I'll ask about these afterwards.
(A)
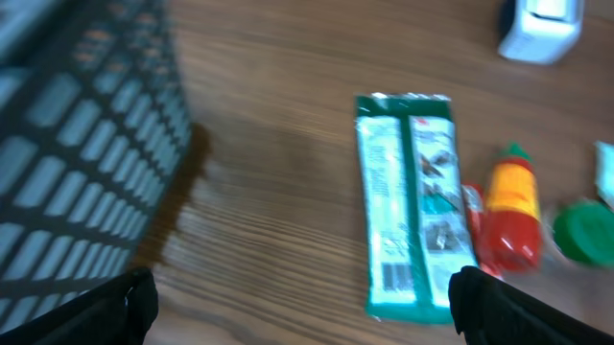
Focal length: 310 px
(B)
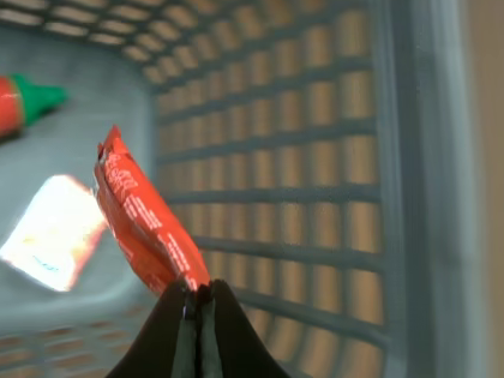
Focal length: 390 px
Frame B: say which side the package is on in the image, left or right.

Left.

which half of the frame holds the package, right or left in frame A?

Right.

